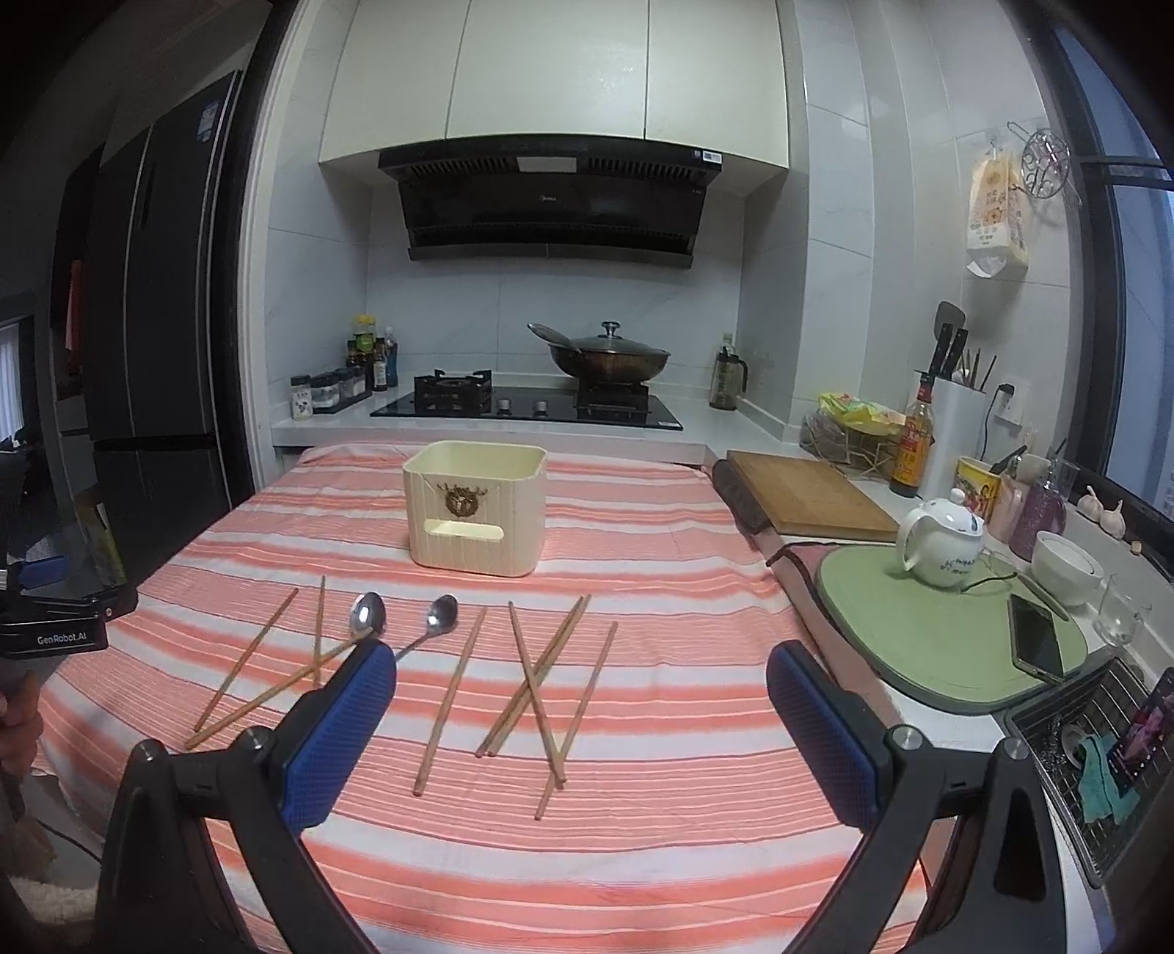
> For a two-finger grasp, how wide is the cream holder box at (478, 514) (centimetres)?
About 16.6 centimetres across.
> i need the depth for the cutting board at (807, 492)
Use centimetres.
That's 63.9 centimetres.
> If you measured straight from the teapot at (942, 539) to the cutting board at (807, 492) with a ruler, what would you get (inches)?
About 10.8 inches, straight-line.
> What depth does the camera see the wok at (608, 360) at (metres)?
Depth: 1.041 metres.
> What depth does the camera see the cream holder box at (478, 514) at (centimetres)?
About 50.3 centimetres from the camera.
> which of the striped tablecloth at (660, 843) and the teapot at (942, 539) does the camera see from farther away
The teapot.
